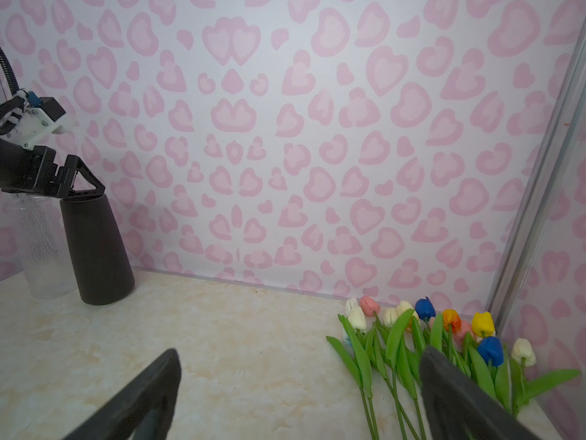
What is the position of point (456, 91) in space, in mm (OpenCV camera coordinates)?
(294, -214, 434)

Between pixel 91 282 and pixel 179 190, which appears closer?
pixel 91 282

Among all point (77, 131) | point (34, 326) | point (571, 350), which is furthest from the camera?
point (77, 131)

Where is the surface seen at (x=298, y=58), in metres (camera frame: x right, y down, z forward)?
(0.012, -0.291, 0.474)

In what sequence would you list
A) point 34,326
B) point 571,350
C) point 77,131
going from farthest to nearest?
point 77,131 → point 34,326 → point 571,350

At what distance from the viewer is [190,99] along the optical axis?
539 mm

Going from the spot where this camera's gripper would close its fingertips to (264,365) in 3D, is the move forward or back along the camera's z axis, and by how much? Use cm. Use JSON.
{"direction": "forward", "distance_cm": 32.0}

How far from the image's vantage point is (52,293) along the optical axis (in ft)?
1.809

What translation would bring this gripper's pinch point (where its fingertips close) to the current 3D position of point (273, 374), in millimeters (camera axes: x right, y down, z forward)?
(-32, 183, 306)

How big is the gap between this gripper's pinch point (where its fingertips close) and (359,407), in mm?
346

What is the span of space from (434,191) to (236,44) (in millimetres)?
481

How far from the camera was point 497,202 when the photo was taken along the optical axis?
1.558ft

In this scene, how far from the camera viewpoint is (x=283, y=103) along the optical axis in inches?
19.79

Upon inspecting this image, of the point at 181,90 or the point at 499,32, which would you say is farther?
the point at 181,90

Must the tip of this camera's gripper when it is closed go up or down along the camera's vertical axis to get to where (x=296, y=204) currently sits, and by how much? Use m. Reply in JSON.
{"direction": "up", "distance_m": 0.083}

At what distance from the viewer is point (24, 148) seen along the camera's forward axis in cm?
37.6

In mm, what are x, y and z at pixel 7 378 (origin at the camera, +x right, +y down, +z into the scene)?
(-437, 226, 385)

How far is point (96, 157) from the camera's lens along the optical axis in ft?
2.048

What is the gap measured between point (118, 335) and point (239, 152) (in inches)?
16.02

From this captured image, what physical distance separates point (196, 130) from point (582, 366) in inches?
30.96

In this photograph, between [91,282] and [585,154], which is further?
[91,282]

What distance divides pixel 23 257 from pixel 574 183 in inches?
41.13

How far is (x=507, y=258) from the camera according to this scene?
0.488 m

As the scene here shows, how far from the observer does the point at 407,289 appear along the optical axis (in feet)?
1.870

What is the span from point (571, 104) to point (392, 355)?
1.572 feet

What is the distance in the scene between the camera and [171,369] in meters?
0.088

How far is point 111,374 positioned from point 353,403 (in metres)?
0.379
